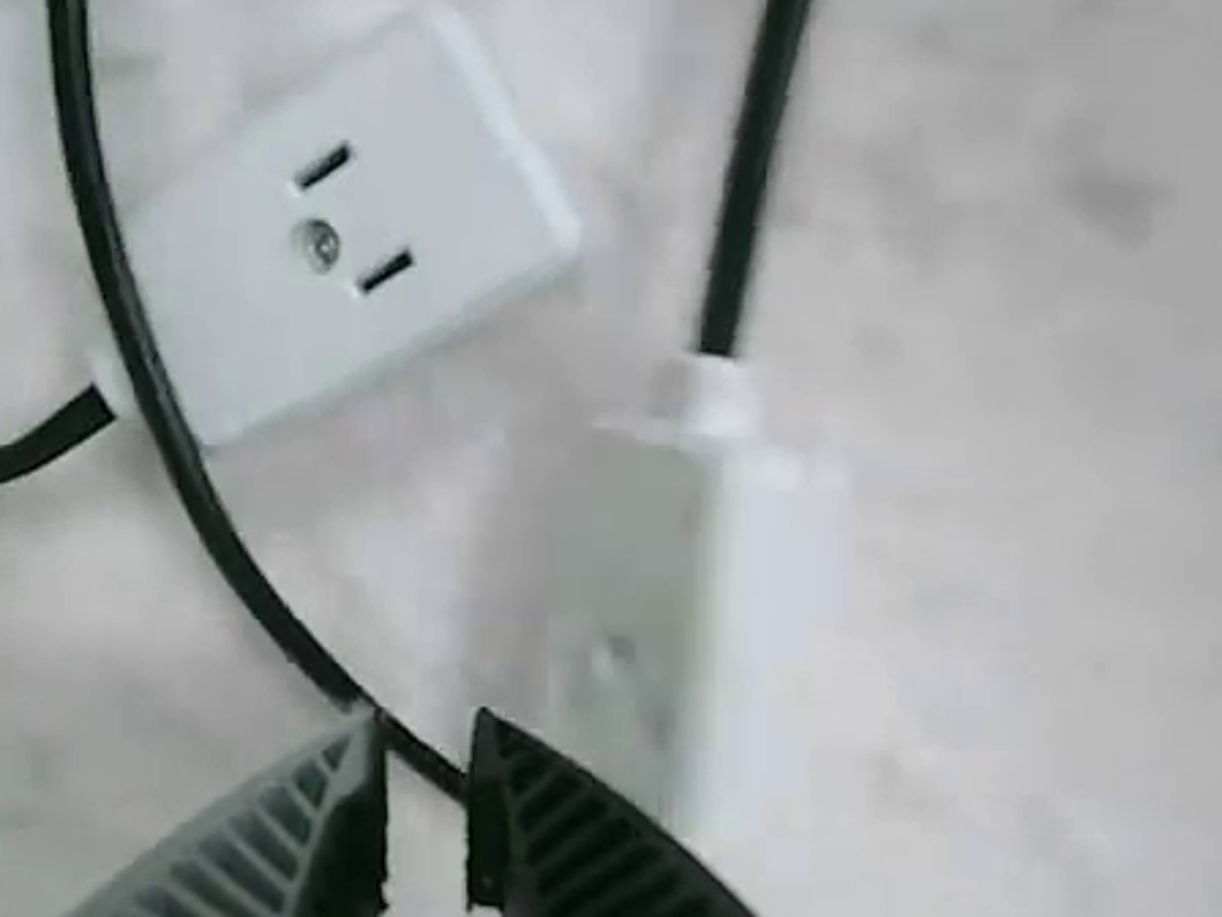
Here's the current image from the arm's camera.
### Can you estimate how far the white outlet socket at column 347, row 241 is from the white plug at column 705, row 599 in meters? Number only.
0.053

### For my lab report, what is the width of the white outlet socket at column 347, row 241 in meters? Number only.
0.025

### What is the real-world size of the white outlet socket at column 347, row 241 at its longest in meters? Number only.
0.041

